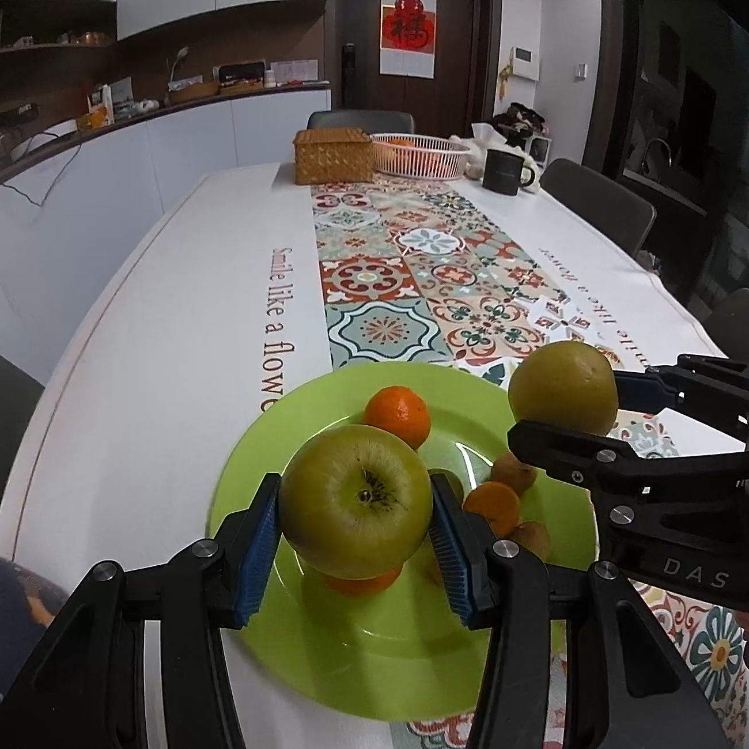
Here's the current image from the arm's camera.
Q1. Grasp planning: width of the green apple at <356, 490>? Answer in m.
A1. ~0.047 meters.

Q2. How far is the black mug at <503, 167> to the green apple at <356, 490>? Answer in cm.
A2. ~78.0 centimeters.

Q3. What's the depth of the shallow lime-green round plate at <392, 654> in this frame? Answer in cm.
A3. ~13.5 centimeters.

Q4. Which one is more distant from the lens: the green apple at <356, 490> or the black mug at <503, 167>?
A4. The black mug.

